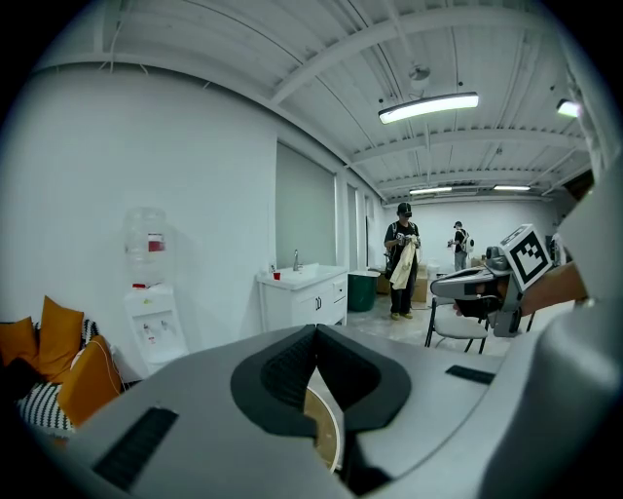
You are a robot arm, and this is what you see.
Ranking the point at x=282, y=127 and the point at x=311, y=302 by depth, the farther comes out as the point at x=282, y=127.
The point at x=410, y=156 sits 2.38 metres from the camera.
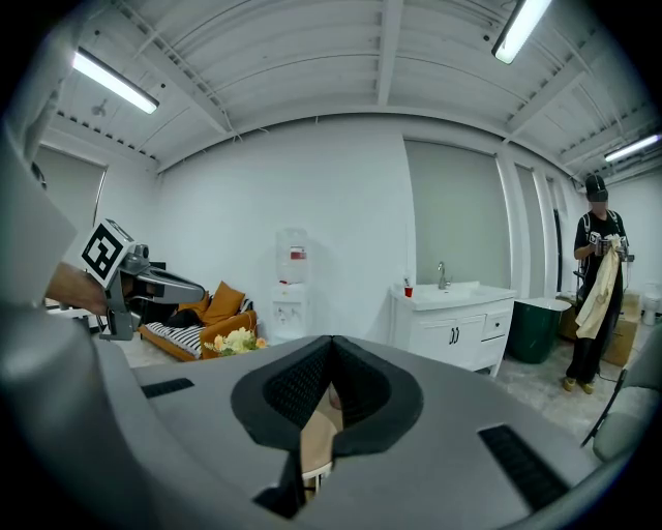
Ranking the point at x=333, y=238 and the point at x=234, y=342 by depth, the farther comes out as the point at x=333, y=238.
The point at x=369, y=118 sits 1.44 metres from the camera.
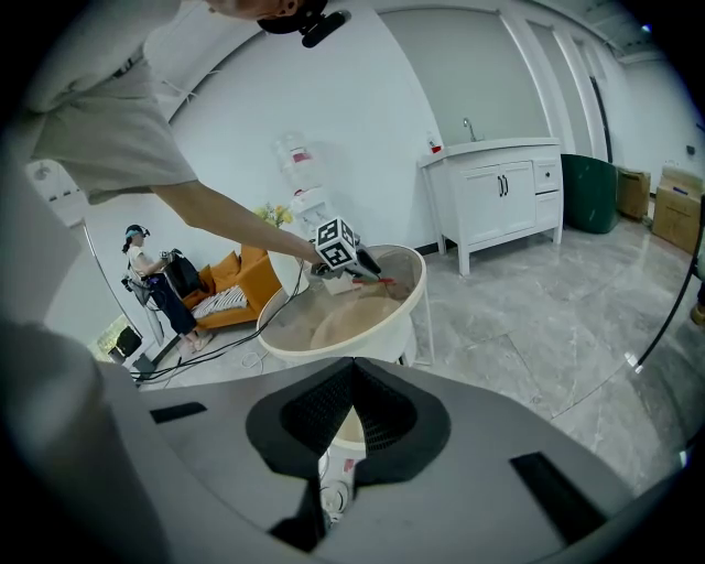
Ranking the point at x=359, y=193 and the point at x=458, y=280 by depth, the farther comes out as the point at x=359, y=193.
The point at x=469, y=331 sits 0.66 metres from the camera.
